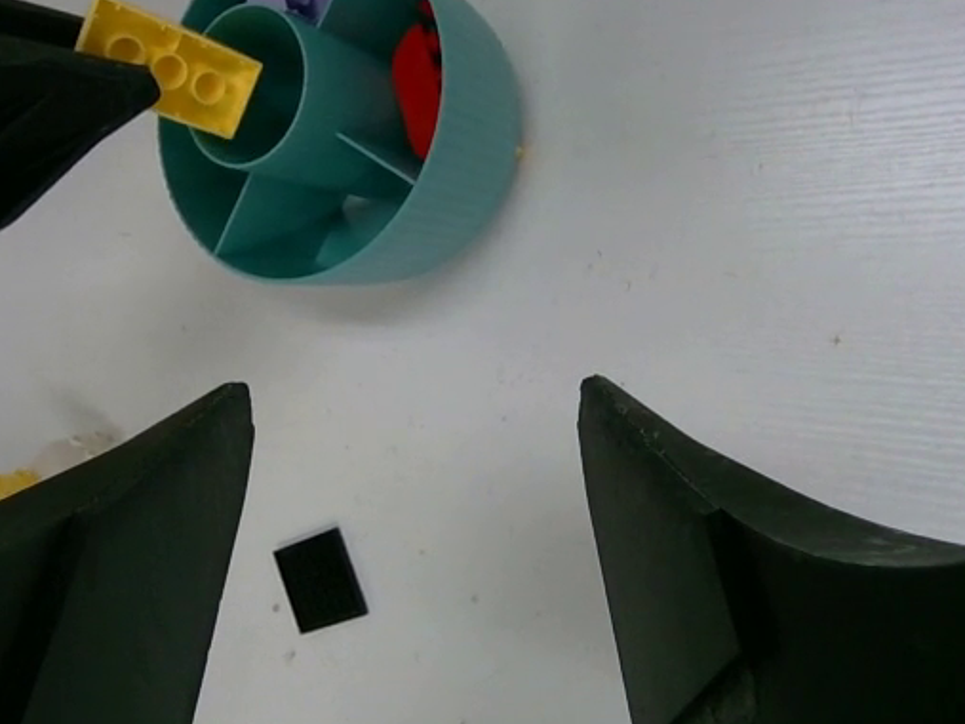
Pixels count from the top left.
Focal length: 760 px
Question: Relative to the hand, does the long yellow lego at (206, 80) fall on the left or right?
Answer: Left.

Question: If the hand keeps moving straight where it points, how far until the fingertips are level with the long yellow lego at (206, 80) in mm? A rough figure will do. Say it as you would aloud.
Answer: One hundred fifty-two millimetres.

